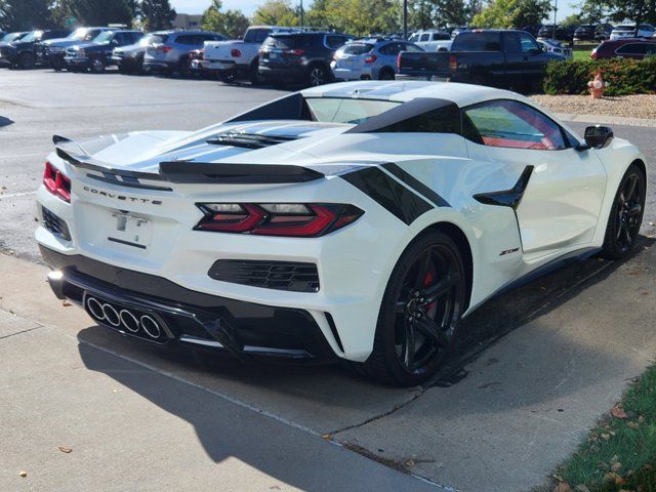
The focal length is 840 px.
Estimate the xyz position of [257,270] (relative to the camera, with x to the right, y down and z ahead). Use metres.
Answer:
(-0.31, 0.11, 3.67)

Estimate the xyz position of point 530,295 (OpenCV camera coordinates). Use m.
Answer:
(1.36, 0.34, 5.68)

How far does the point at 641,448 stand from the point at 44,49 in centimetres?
3838

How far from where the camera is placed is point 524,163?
500 cm

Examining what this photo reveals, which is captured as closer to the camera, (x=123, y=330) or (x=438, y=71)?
(x=123, y=330)

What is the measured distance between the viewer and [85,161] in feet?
13.9

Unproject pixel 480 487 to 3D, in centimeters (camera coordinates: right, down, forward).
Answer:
(60, 94, 329)

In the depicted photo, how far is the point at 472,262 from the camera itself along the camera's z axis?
4.50 m

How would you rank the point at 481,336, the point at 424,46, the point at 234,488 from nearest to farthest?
the point at 234,488, the point at 481,336, the point at 424,46

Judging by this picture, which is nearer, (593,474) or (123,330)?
(593,474)

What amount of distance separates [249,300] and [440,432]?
3.37 ft

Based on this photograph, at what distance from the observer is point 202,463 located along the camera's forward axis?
3.44 metres

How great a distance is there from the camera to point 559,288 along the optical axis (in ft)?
19.0

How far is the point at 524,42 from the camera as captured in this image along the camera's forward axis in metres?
21.5

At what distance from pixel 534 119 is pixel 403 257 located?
1989 mm

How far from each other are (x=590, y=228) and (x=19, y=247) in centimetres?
444

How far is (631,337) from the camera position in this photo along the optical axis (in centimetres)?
489

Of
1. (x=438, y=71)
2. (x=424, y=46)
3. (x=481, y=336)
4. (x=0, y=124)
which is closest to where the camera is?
(x=481, y=336)

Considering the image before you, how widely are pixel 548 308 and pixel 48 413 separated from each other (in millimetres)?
3123

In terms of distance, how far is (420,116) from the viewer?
14.9 feet

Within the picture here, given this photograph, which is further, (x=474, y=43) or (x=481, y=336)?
(x=474, y=43)

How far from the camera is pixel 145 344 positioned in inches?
183

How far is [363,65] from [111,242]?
20.9 metres
